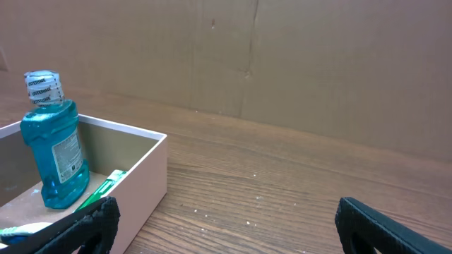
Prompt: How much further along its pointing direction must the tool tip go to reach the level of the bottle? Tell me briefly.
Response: Along the gripper's pointing direction, the bottle lies ahead of the fingertips by 16 centimetres.

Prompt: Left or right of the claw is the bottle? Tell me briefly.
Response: To line up with the bottle, the gripper must shift left.

